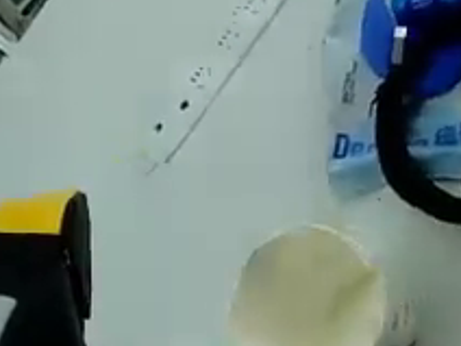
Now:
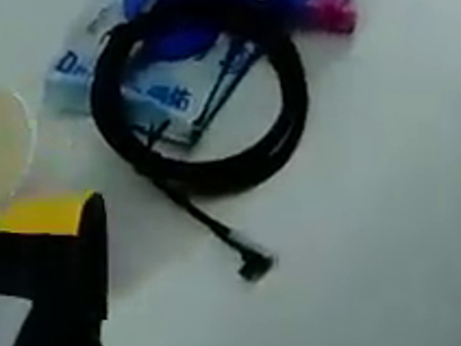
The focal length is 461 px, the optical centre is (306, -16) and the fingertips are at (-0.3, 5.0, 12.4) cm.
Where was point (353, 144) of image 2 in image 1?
out of view
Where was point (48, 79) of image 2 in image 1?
[330, 171]
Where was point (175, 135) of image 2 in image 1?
out of view
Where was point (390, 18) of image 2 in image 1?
out of view
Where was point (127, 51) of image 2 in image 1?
[399, 110]
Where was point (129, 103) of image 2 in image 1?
[424, 161]
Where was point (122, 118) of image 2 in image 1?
[425, 180]
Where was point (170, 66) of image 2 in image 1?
[443, 101]
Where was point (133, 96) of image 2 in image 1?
[425, 153]
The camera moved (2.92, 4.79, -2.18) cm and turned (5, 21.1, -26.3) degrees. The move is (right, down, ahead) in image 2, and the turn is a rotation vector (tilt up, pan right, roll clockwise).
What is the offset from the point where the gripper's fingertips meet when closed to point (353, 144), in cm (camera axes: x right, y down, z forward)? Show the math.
In image 1: out of view, so can't triangulate
Depth by eye ≈ 25.2 cm
Right of the camera ≈ 2.7 cm
Down from the camera ≈ 9.2 cm
From the fingertips = (right, down, depth) - fingertips = (2.7, 9.2, 25.2) - (-0.3, 5.0, 12.4) = (3.0, 4.2, 12.8) cm
Between the fingers? no
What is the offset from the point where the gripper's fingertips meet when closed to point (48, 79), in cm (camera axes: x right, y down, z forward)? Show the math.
In image 1: (330, 171)
Lens distortion: large, but it mostly cancels out here
Corrected for the turn = (330, 171) rotated by (-5, -21.1, 26.3) degrees = (48, 186)
Shift in y = 186 - 79 = 107 px
Pixels from centre = 186 - (-16) = 202 px
Depth = (focal length × move down - pixels from centre × move ahead) / shift = (461 × 4.79 - 202 × (-2.18)) / 107 = (2208.19 - (-440.36)) / 107 = 2648.55 / 107 = 24.8 cm
Right of the camera ≈ -15.8 cm
Down from the camera ≈ 5.9 cm
From the fingertips = (right, down, depth) - fingertips = (-15.8, 5.9, 24.8) - (-0.3, 5.0, 12.4) = (-15.5, 0.9, 12.4) cm
Between the fingers? no
